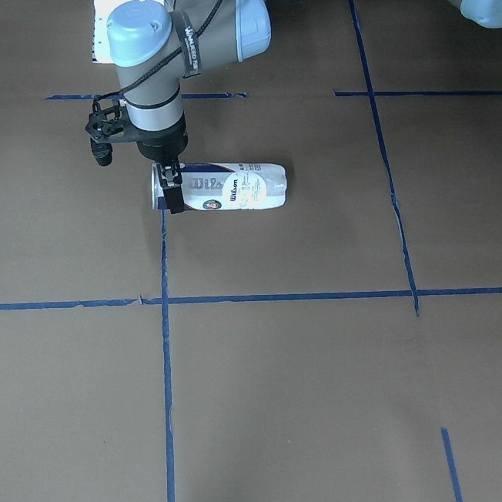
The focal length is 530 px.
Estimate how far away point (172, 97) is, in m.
0.671
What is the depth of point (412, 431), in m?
0.764
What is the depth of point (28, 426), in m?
0.751
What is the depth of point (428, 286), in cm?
86.6
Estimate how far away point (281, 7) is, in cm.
110.2
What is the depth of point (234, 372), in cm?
79.3
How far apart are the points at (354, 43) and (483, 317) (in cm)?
58.1
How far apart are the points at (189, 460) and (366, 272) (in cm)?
40.4
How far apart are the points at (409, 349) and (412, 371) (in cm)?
3.2
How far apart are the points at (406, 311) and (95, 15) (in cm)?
80.7
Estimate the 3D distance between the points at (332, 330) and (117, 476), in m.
0.381
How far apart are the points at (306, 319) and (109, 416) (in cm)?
32.9
